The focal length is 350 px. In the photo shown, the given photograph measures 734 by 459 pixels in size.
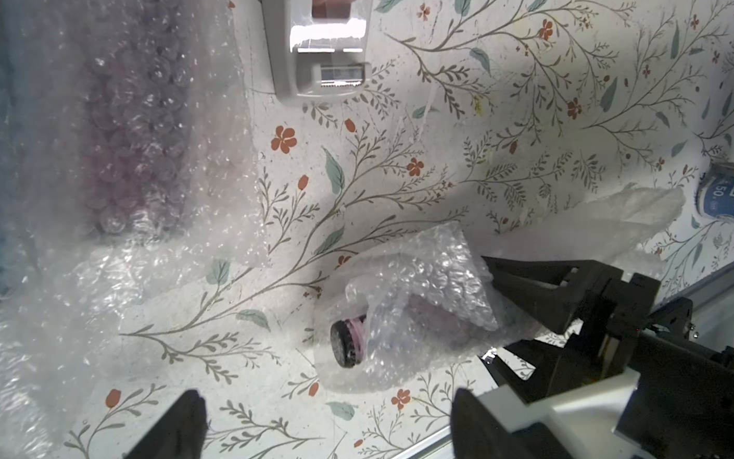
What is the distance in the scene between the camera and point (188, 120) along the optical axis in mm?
142

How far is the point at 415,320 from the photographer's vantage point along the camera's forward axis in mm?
227

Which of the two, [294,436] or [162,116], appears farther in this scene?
[294,436]

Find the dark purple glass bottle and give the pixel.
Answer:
[346, 343]

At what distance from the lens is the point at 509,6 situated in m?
0.28

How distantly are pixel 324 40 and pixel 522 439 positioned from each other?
19.5 centimetres

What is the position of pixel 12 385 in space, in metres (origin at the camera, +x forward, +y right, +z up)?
(0.121, -0.136, -0.056)

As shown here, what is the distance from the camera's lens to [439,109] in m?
0.27

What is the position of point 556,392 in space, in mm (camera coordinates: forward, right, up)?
(219, 105, -85)

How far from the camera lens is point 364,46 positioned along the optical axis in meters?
0.19

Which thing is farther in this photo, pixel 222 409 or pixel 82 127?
pixel 222 409

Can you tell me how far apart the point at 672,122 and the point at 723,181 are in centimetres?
11.2

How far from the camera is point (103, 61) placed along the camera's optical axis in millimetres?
116

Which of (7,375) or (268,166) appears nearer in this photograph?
(7,375)

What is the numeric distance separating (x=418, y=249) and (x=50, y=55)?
0.645 ft

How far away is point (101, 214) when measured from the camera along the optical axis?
0.422 feet

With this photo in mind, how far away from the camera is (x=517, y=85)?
0.30 m

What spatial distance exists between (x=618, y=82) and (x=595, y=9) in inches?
2.89
